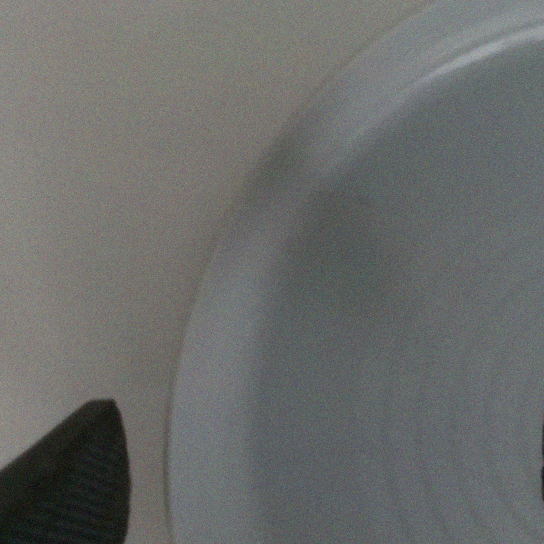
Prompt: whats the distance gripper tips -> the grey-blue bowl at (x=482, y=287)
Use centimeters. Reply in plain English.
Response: Something like 5.6 cm.

